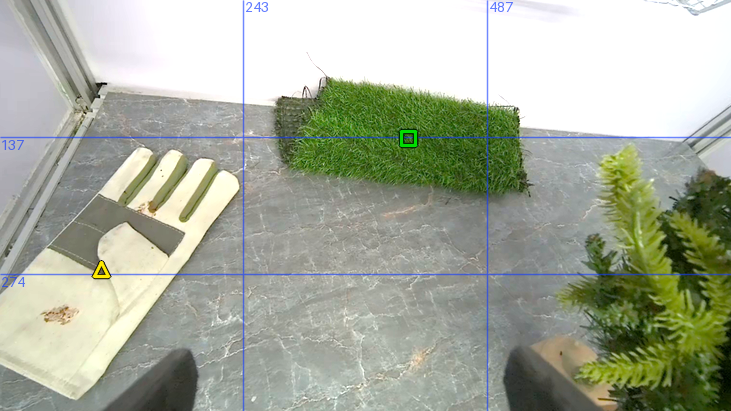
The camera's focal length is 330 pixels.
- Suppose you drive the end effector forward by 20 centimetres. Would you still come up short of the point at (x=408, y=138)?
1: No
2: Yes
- 2
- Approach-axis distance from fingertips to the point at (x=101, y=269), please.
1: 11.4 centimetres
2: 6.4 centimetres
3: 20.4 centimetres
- 3
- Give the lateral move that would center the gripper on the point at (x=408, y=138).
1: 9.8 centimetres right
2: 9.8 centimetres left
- 1
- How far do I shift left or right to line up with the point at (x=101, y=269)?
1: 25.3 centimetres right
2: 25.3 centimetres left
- 2
